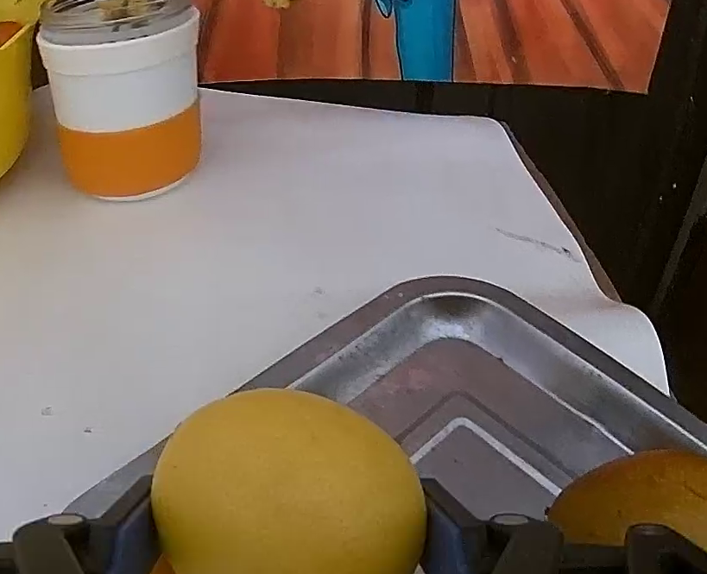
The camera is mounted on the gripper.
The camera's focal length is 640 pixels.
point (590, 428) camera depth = 21.8 centimeters.
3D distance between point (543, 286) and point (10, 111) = 28.5 centimeters.
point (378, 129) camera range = 40.7 centimeters.
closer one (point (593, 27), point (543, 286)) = Point (543, 286).
